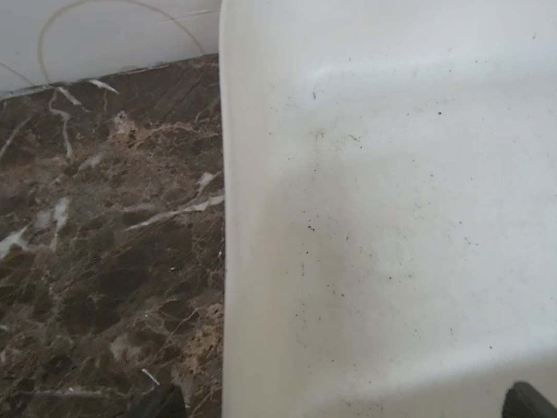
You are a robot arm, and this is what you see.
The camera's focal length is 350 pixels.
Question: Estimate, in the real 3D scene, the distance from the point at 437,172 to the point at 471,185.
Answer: 2.0 centimeters

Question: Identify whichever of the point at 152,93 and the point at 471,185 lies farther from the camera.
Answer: the point at 152,93

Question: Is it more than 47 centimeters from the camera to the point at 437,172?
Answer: no

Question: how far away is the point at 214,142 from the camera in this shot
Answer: 21.8 centimeters

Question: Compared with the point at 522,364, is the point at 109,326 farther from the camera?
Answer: yes

